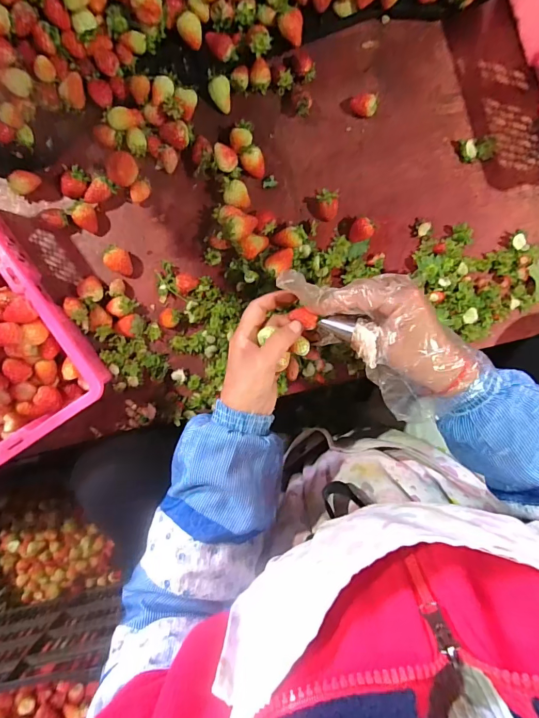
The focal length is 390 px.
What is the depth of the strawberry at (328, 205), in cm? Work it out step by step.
Opposite edges: (326, 188), (326, 222)
True size ≈ 3.8 cm
Size in the image = 222 − 188 = 34 px
Depth = focal length × true size / size in the image = 390 × 3.8 / 34 = 43.6 cm
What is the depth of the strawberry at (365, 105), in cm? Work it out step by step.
Opposite edges: (349, 105), (377, 105)
True size ≈ 3.2 cm
Size in the image = 377 − 349 = 28 px
Depth = focal length × true size / size in the image = 390 × 3.2 / 28 = 44.6 cm
